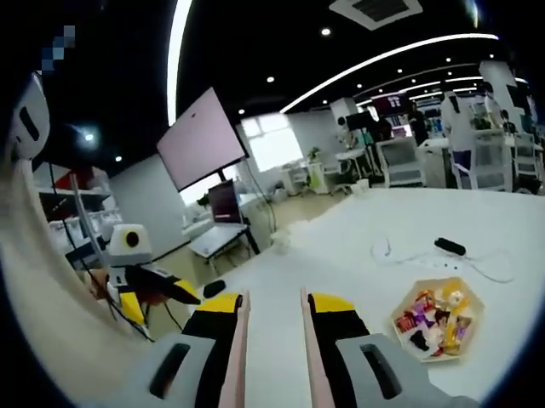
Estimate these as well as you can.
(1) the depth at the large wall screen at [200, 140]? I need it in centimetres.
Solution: 74.5 cm
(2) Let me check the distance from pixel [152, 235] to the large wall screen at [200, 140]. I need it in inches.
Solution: 164.8 in
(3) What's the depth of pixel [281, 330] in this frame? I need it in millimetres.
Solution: 369 mm
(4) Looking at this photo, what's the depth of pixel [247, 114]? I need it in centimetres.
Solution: 489.5 cm
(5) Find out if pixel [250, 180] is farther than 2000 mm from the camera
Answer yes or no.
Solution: Yes
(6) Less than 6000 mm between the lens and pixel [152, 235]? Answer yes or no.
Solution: Yes
